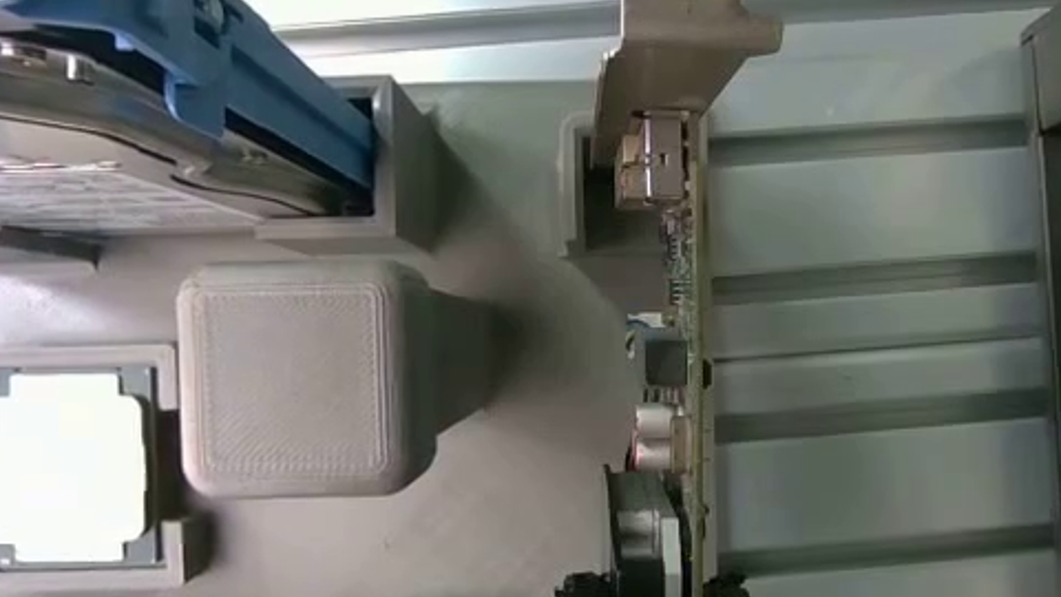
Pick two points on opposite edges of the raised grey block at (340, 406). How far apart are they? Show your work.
Real size ≈ 2.8 cm
Edges: (337, 262), (343, 496)
Size in pixels = √((343 − 337)² + (496 − 262)²) = 234 px
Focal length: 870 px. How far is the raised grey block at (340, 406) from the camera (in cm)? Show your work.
Depth = focal length × real size / size in pixels = 870 × 2.8 / 234 = 10.4 cm
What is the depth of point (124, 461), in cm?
22.7
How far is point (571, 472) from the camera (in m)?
0.246
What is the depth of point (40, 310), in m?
0.240
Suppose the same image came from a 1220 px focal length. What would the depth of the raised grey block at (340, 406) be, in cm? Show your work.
Depth = focal length × real size / size in pixels = 1220 × 2.8 / 234 = 14.6 cm
